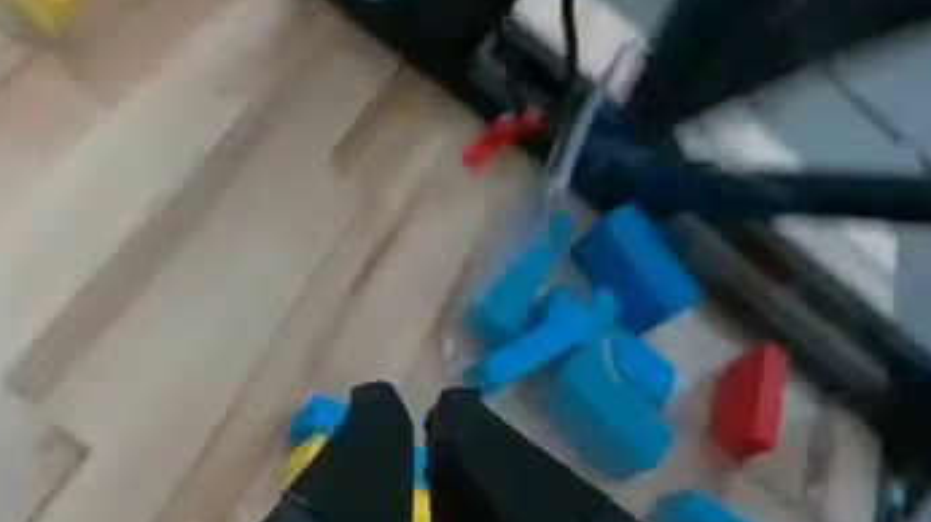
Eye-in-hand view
> Could you tell me how long the red block near column 754, row 375 is in the real world, in inches? No need to be exact. Digits only.
2
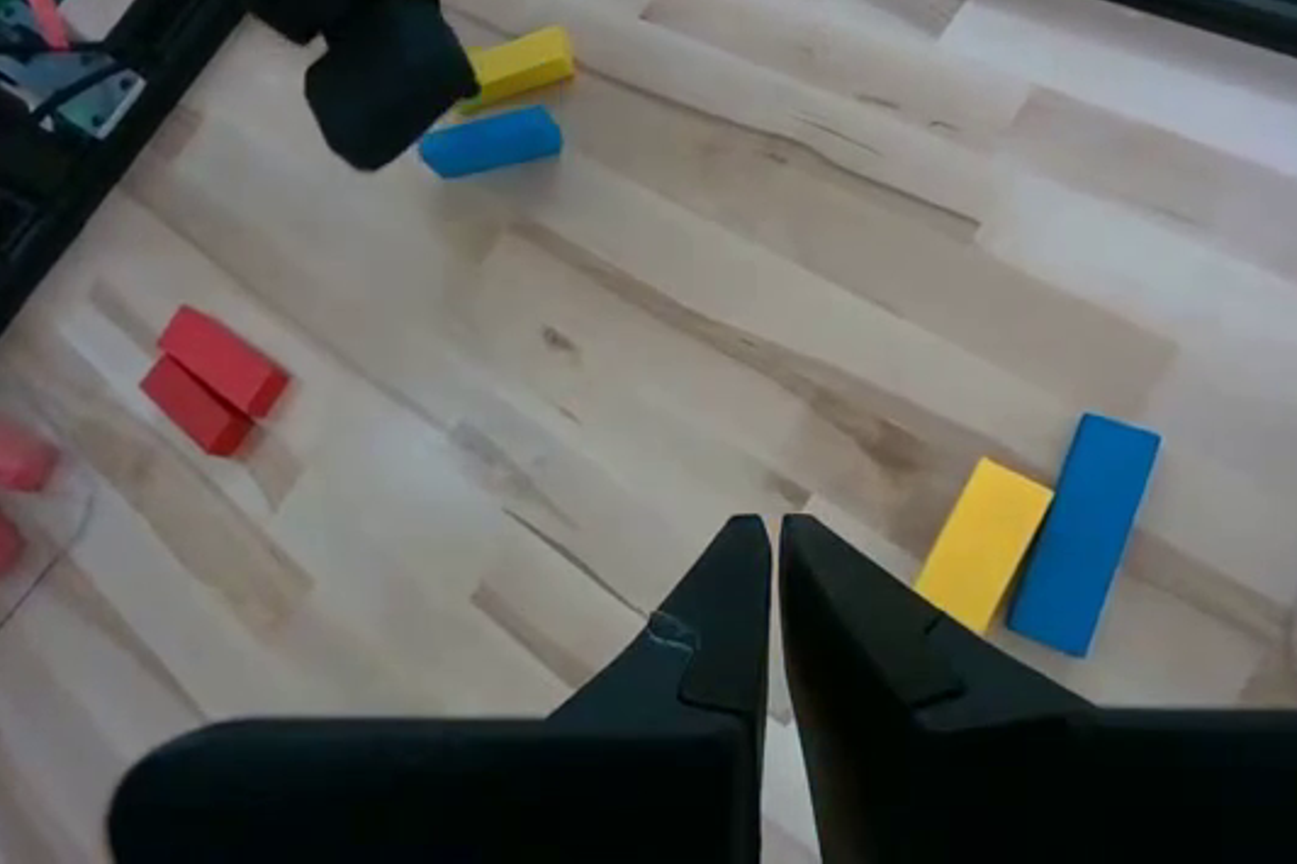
> Could you tell me how long the small rectangular blue block near column 1101, row 485 is in the real world, in inches? No need to be exact. Digits only.
4
